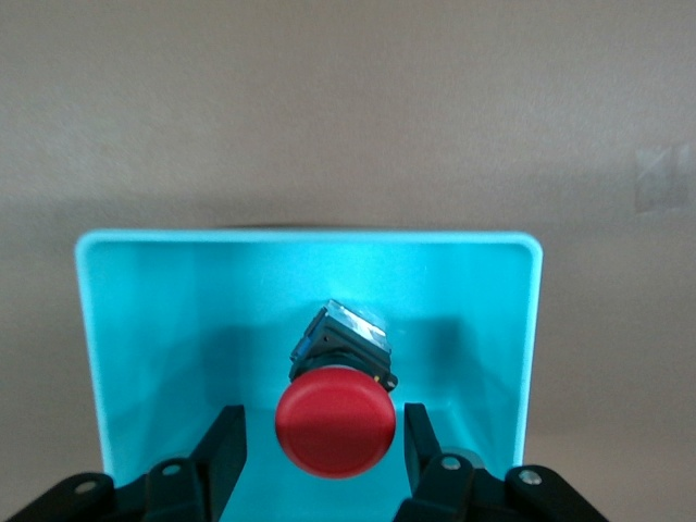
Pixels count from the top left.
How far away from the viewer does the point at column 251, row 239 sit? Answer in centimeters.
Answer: 12.8cm.
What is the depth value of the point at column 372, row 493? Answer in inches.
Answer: 6.4in.
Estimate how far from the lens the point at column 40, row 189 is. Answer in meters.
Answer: 0.193m.
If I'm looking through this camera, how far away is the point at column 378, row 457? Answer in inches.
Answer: 5.2in.
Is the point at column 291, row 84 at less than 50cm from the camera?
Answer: Yes.
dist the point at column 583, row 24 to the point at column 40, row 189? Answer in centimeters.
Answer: 25.3cm.
